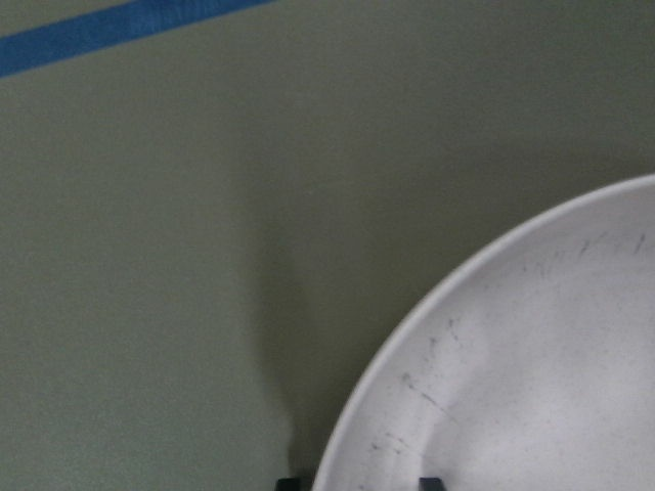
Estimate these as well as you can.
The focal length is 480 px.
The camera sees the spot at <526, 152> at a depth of 15.3 centimetres.
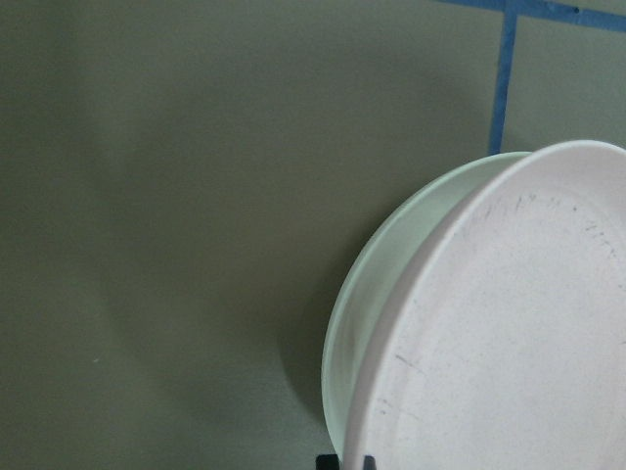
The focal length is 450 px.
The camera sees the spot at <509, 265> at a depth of 20.8 centimetres.
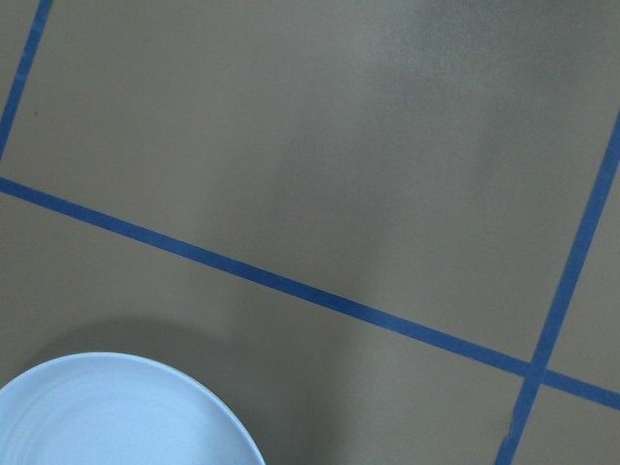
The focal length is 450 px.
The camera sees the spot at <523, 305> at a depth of 28.4 centimetres.
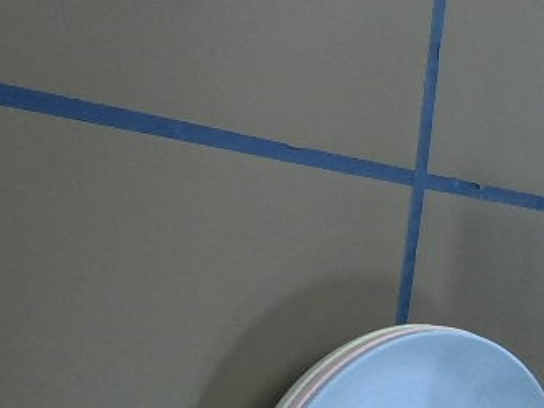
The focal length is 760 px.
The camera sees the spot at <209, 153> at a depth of 40.7 centimetres.
